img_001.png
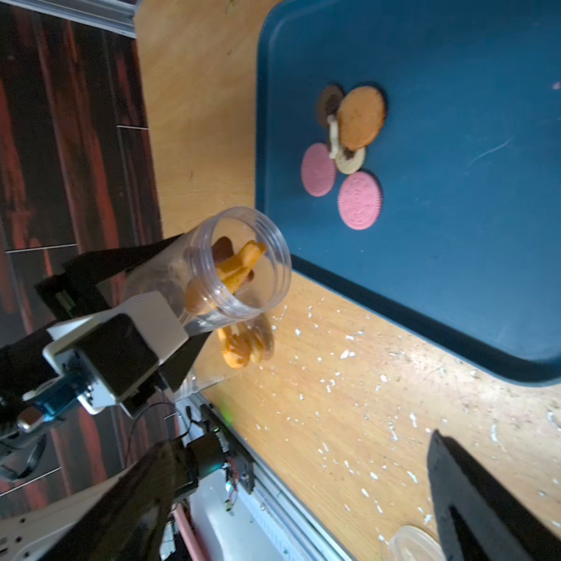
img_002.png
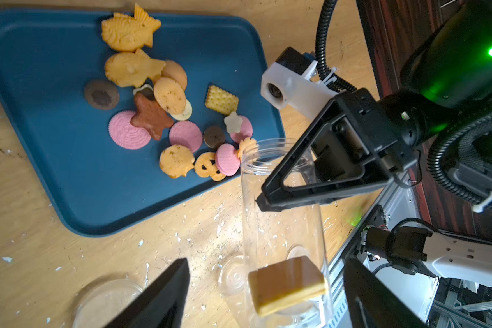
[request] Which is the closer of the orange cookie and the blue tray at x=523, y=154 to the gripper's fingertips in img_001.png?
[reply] the blue tray
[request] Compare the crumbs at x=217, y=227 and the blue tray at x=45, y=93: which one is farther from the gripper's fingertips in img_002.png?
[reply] the blue tray
